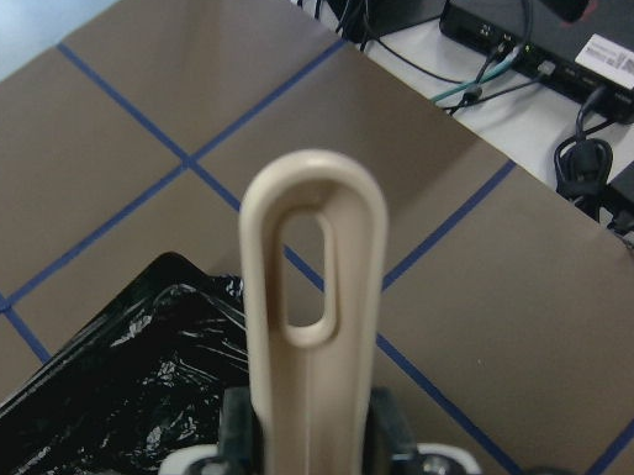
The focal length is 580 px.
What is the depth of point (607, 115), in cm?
67.3
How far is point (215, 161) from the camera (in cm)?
60.5
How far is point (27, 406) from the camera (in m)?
0.461
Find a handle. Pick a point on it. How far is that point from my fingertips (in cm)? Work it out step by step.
Where the fingertips would meet: at (310, 417), depth ≈ 15.9 cm
Handle: at (310, 370), depth ≈ 15.4 cm
Forward = object depth - fingertip depth = 15.4 - 15.9 = -0.5 cm
Right of the fingertips ≈ 0.0 cm
Down from the fingertips ≈ -1.4 cm
Distance = √(forward² + right² + down²) = √((-0.5)² + 0.0² + (-1.4)²) = 1.5 cm
